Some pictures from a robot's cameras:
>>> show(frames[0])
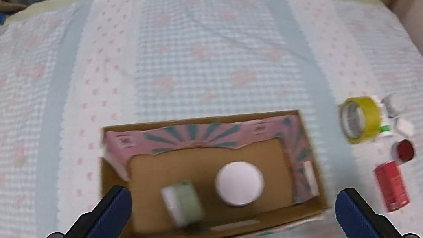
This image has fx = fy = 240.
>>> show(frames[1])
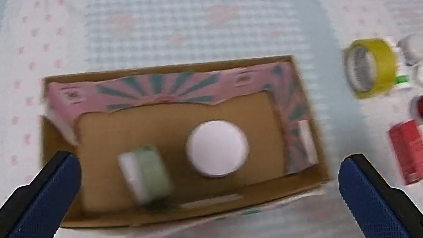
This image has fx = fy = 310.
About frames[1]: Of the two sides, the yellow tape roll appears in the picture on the right.
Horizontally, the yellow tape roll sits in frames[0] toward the right.
